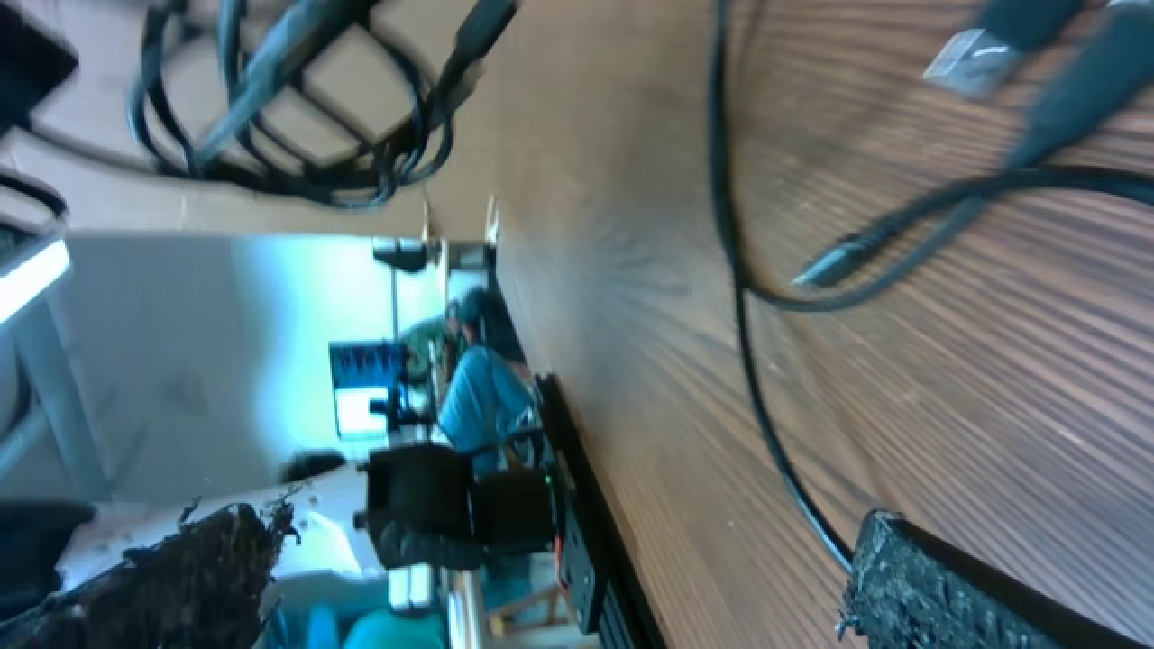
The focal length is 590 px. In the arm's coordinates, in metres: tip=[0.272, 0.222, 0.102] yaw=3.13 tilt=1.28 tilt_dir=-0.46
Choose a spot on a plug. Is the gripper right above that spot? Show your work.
Plug: pixel (967, 53)
Where the gripper would land: (1069, 479)
Offset right in the picture ≈ -0.022 m
Offset up in the picture ≈ 0.105 m
Picture right, in the arm's axes = (cos(yaw), sin(yaw)) = (cos(3.13), sin(3.13)) = (-1.000, 0.012)
Picture up, in the arm's axes = (-sin(yaw), cos(yaw)) = (-0.012, -1.000)
Move = offset right × picture right + offset up × picture up = -0.022 × (-1.000, 0.012) + 0.105 × (-0.012, -1.000) = (0.021, -0.105) m
Goal = tip + move = (0.272, 0.222) + (0.021, -0.105) = (0.293, 0.117) m
Length of the move = √(0.021² + (-0.105)²) = 0.107 m
Lined up (within 0.02 m)? 0.107 ≥ 0.02, so no
